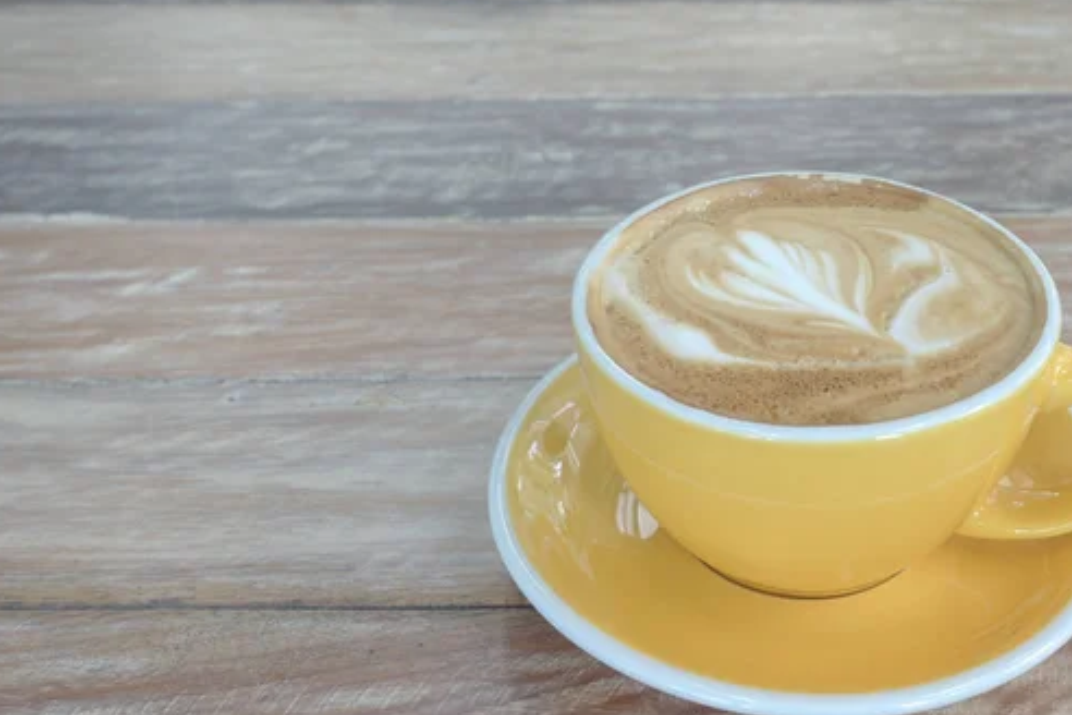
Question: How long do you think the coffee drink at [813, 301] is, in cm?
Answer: 10.8 cm

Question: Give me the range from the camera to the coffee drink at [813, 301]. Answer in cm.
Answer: 42.9 cm

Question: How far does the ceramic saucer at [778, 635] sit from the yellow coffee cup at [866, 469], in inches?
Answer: 2.1 in

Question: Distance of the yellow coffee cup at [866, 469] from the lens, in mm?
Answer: 388 mm

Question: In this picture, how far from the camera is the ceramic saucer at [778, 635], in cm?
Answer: 41.8 cm

